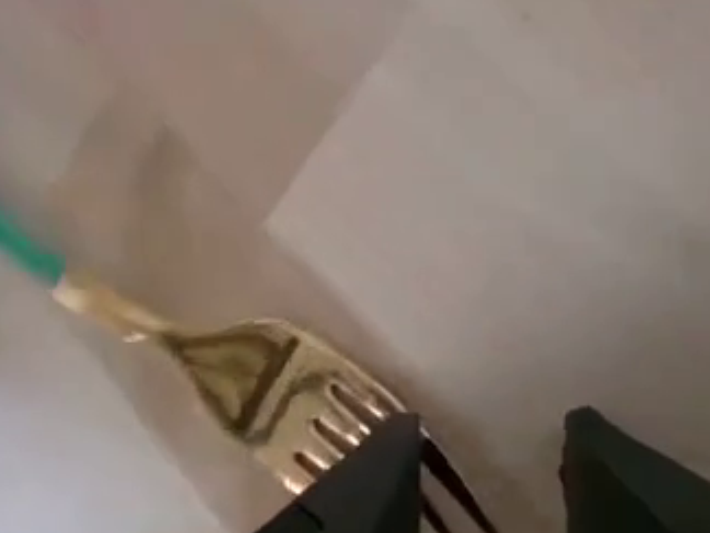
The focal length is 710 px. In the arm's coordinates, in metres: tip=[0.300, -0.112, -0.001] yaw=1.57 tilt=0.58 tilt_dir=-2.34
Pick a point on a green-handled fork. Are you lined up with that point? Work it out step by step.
Green-handled fork: at (202, 367)
Where the gripper would land: (508, 446)
Error right in the image ≈ -0.060 m
Error up in the image ≈ 0.012 m
Image right, in the arm's axes = (cos(yaw), sin(yaw)) = (cos(1.57), sin(1.57)) = (0.001, 1.000)
Image up, in the arm's axes = (-sin(yaw), cos(yaw)) = (-1.000, 0.001)
Move = error right * image right + error up * image up = -0.060 * (0.001, 1.000) + 0.012 * (-1.000, 0.001) = (-0.012, -0.060) m
Target = tip + move = (0.300, -0.112) + (-0.012, -0.060) = (0.288, -0.172) m
Distance to move = sqrt((-0.012)^2 + (-0.060)^2) = 0.061 m
Lined up (within 0.02 m)? 0.061 >= 0.02, so no
